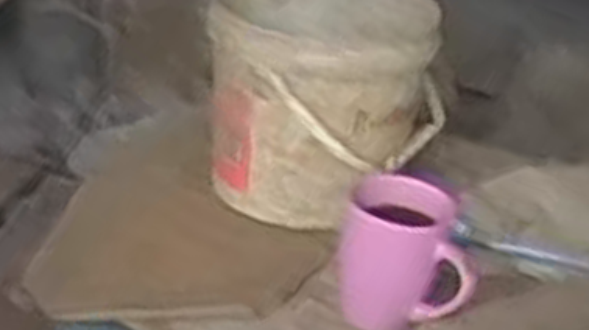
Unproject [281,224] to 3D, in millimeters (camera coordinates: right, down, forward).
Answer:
(-11, 51, 1059)

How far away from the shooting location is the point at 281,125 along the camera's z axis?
102.3cm

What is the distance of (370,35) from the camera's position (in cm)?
114.8

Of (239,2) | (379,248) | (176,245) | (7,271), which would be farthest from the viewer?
(7,271)

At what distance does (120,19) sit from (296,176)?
1.145 m

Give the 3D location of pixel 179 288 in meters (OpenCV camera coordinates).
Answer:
(-0.088, 0.095, 0.949)

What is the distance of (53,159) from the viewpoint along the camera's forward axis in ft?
6.654

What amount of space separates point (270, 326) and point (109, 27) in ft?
4.186

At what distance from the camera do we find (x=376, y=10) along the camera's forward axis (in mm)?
1115

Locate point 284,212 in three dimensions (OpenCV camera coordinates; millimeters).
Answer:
(-9, 40, 1055)

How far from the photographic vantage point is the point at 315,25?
3.873 ft

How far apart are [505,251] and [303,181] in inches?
6.89

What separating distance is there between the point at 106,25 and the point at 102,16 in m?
0.018

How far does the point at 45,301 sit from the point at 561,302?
417mm

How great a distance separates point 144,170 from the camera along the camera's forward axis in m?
1.121

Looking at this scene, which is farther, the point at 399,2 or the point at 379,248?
the point at 399,2

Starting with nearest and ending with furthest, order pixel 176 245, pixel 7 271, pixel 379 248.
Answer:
pixel 379 248 → pixel 176 245 → pixel 7 271

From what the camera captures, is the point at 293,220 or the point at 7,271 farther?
the point at 7,271

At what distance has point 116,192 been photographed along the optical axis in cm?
110.7

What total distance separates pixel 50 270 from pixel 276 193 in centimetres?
20.6

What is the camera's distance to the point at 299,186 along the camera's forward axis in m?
1.035

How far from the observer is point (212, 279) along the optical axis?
0.965 meters

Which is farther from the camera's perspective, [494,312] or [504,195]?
[504,195]
